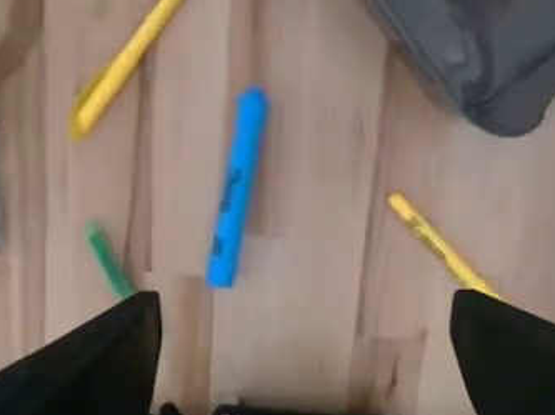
Is the target, the blue marker at 237,184, left or right of where the fingers are?
Left.

After a 0.3 metres push forward along its pointing axis, is the end effector still shy of the blue marker at 237,184?
No.

